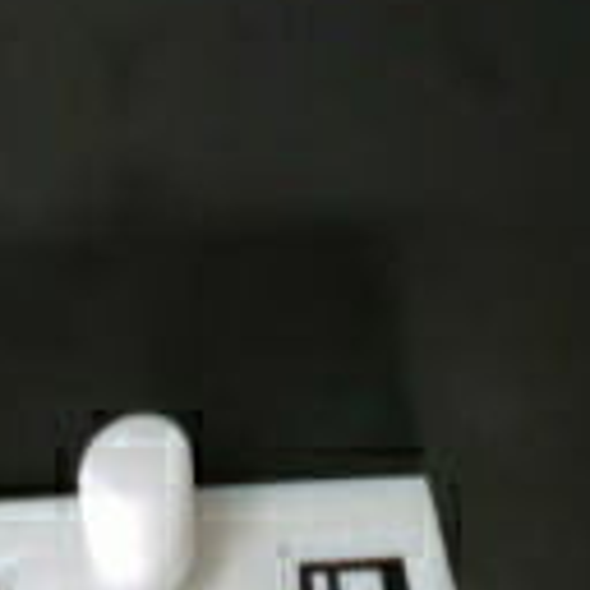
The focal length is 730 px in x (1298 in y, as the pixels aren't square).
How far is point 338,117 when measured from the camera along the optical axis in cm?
13.6

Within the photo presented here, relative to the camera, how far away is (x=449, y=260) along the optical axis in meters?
0.144

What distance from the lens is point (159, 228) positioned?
13.9 cm

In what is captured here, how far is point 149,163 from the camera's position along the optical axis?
0.136 m

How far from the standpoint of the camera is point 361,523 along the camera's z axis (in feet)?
0.466

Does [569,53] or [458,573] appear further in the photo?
[458,573]

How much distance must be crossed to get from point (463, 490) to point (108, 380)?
7.5cm

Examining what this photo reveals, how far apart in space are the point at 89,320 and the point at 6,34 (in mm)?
34

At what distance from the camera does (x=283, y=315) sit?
0.474 ft

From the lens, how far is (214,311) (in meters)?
0.143

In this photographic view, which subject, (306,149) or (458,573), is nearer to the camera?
(306,149)

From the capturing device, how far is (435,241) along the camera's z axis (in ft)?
0.468

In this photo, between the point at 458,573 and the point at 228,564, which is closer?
the point at 228,564

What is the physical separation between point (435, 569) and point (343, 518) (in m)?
0.019

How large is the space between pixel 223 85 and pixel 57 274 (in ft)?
0.127

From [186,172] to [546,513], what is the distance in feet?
0.285

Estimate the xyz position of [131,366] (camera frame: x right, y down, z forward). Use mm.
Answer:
(-33, 8, 145)

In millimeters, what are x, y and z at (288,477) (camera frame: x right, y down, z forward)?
(-1, 22, 153)

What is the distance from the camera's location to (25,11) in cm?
12.9

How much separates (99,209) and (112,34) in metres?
0.019

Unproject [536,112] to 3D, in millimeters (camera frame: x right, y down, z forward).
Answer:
(46, -19, 138)
